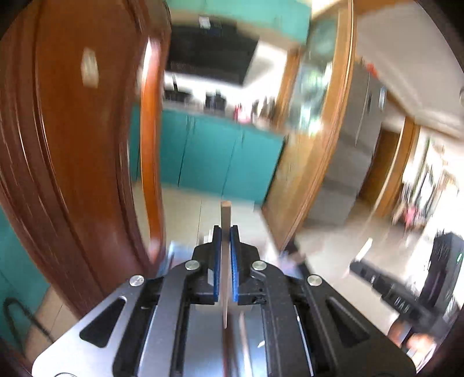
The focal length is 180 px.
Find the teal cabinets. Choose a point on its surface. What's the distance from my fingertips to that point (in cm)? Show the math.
Where the fingertips would meet: at (223, 233), depth ≈ 13.1 cm
Teal cabinets: at (215, 165), depth ≈ 162.1 cm
Ahead = object depth − fingertip depth = 162.1 − 13.1 = 149.0 cm
Right of the fingertips ≈ -8.4 cm
Down from the fingertips ≈ -23.2 cm
Total distance = √(ahead² + right² + down²) = √(149.0² + (-8.4)² + (-23.2)²) = 151.0 cm
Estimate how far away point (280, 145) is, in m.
1.591
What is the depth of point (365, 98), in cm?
122.9
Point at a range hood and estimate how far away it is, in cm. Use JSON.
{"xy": [212, 55], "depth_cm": 146.6}
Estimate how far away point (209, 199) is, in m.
1.777
